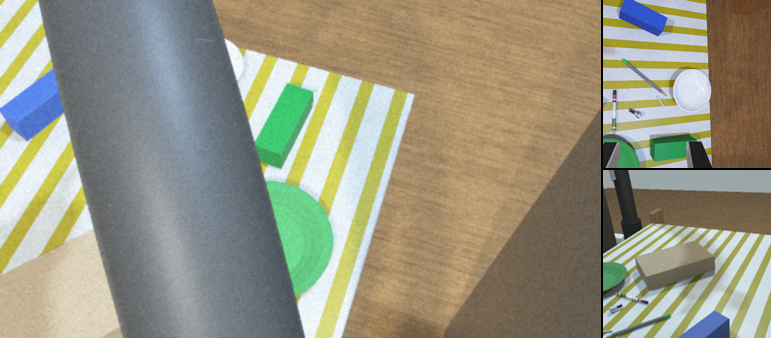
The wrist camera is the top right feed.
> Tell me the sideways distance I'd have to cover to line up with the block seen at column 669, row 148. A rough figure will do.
Right: 13 millimeters
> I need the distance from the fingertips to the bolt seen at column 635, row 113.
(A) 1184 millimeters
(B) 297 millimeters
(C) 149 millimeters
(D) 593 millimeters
B
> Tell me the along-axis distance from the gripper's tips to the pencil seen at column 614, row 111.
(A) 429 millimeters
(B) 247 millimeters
B
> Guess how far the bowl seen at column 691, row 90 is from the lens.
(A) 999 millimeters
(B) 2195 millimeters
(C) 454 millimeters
C
